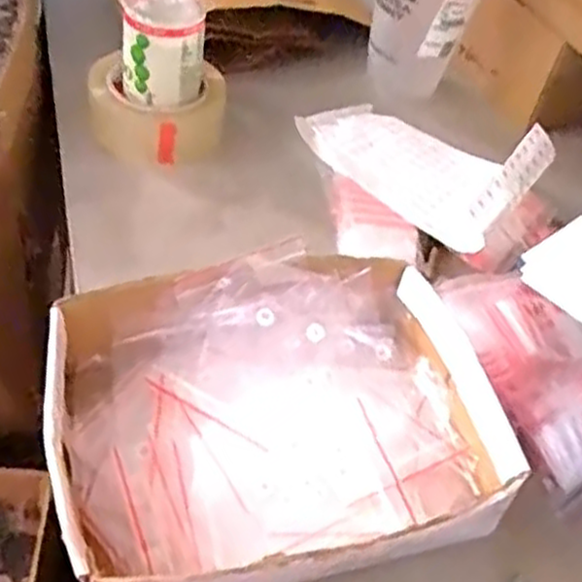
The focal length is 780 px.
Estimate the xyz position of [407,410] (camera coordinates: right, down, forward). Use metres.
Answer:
(0.069, 0.070, 0.470)

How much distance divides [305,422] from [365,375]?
51 millimetres

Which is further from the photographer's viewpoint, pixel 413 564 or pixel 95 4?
pixel 95 4

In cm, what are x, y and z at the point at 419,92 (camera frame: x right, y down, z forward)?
(12.8, -19.9, 77.2)

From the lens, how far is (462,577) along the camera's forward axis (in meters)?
0.427

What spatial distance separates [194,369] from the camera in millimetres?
469

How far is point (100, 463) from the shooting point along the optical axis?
427mm

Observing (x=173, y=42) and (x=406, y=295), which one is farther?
(x=173, y=42)

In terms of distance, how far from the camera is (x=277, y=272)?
1.582 feet

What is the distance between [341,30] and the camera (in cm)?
73.8

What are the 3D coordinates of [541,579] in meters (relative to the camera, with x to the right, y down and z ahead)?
(0.135, 0.155, 0.441)

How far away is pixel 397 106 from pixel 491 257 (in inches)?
9.59

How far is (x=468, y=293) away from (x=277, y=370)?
14.5cm

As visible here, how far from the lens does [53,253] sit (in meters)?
0.686

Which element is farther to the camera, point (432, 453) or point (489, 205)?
point (489, 205)

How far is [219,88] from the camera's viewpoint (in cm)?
63.7

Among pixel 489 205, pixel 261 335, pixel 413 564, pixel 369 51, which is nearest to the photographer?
pixel 413 564

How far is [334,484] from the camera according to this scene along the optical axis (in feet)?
1.410

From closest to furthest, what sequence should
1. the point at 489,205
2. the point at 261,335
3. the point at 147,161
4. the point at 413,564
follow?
1. the point at 413,564
2. the point at 261,335
3. the point at 489,205
4. the point at 147,161

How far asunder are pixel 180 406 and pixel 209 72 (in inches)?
11.81

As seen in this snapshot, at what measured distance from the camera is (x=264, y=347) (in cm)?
48.2

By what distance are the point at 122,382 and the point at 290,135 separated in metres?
0.417

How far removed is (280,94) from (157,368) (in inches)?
15.43
